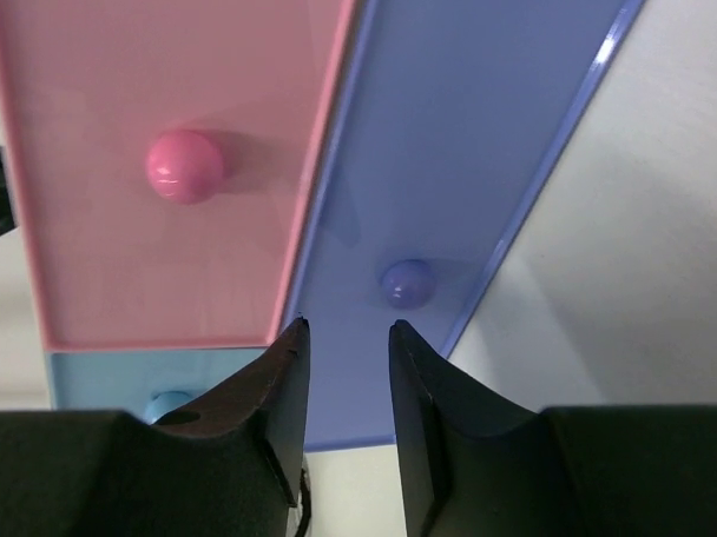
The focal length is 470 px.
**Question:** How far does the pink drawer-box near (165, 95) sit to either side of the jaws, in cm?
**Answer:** left 4.5 centimetres

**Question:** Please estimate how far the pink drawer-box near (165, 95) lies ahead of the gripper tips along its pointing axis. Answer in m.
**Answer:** roughly 0.026 metres

